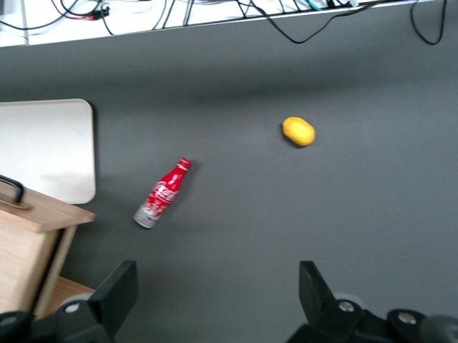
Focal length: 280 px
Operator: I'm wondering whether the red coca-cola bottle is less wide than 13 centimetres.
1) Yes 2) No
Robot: 1
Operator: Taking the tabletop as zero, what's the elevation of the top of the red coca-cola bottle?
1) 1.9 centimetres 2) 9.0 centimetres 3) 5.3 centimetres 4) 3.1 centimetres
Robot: 3
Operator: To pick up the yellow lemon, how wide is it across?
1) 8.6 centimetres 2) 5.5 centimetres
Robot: 2
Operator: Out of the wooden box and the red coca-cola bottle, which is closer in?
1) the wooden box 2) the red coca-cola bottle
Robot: 1
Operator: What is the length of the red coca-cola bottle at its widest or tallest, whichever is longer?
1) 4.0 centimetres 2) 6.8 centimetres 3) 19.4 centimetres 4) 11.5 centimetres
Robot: 3
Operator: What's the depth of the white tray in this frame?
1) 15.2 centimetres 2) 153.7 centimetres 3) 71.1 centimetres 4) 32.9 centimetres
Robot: 3
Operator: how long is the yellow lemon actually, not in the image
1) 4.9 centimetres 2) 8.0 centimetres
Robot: 2
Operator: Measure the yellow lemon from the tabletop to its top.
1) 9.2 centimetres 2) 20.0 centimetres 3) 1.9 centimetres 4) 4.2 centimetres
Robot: 4
